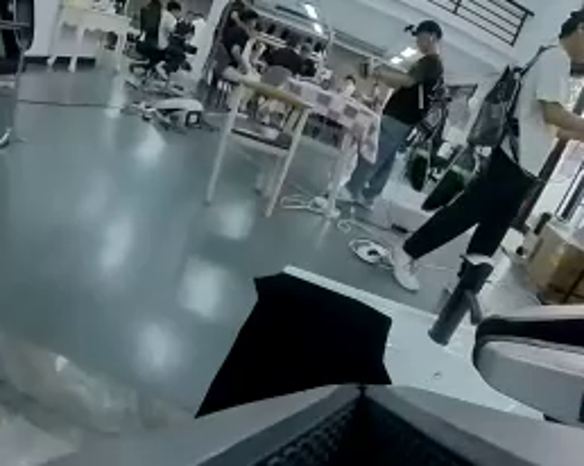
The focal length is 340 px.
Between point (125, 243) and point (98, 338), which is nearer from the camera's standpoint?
point (98, 338)

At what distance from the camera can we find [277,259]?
5.376 feet

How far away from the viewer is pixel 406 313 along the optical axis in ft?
2.05

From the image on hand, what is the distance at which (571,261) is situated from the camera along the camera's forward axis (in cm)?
215.8

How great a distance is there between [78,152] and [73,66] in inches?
99.93

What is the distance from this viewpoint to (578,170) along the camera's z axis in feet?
10.52

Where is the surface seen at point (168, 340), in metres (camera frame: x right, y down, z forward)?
(-0.383, 0.327, 1.039)

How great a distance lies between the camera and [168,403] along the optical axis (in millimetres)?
854

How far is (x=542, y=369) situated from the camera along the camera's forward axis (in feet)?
0.41

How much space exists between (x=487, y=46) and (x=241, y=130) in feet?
17.37

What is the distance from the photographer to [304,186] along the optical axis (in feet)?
8.78

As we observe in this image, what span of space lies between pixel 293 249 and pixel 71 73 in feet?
11.88

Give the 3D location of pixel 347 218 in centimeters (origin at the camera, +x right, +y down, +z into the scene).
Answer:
(38.6, -10.3, 238.7)

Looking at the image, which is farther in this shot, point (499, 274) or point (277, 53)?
point (277, 53)

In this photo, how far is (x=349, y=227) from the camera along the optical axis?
2.23 metres

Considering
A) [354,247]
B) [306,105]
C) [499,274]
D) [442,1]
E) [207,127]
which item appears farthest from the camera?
[442,1]

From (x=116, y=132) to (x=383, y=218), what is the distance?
2.12 metres

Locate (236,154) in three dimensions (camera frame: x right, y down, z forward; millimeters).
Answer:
(-462, -632, 2794)

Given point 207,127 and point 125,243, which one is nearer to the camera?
point 125,243

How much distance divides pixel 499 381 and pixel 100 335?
1.10 metres

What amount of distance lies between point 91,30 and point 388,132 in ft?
12.44

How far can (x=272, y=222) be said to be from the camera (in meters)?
1.95

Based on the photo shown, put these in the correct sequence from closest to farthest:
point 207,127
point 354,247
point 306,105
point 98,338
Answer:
point 98,338 < point 306,105 < point 354,247 < point 207,127
